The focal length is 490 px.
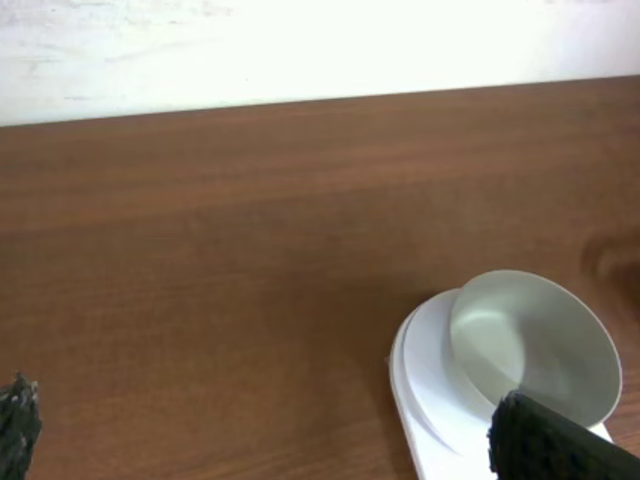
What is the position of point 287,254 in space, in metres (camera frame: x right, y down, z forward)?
(-0.032, 0.014, 0.466)

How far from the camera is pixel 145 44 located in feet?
1.60

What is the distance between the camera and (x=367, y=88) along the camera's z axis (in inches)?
24.53

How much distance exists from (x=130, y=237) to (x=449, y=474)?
335mm

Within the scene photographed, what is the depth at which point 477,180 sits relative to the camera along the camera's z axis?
56.8 cm

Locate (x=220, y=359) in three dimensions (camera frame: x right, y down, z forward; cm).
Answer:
(-8.3, 9.9, 39.4)

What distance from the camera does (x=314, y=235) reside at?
485 millimetres

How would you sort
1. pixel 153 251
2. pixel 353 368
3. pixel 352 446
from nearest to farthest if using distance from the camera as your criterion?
pixel 352 446 < pixel 353 368 < pixel 153 251

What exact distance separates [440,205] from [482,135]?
14.1 cm

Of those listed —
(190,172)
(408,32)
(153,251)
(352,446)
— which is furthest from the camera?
(408,32)

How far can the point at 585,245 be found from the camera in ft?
1.75

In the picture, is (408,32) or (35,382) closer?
(35,382)

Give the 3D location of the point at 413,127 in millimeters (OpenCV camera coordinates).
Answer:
(112, -136, 605)

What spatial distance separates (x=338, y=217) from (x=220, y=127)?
178 millimetres

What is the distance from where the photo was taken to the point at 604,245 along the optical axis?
53.9 centimetres

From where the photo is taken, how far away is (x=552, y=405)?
37.0 cm

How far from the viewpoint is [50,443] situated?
1.097ft

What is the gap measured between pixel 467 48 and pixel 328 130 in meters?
0.21

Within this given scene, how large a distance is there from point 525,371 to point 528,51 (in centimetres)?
44.7

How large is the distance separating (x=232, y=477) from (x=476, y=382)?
193mm

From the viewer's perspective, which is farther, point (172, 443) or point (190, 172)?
point (190, 172)

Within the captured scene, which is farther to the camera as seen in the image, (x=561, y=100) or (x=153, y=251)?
(x=561, y=100)

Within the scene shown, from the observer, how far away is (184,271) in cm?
43.7
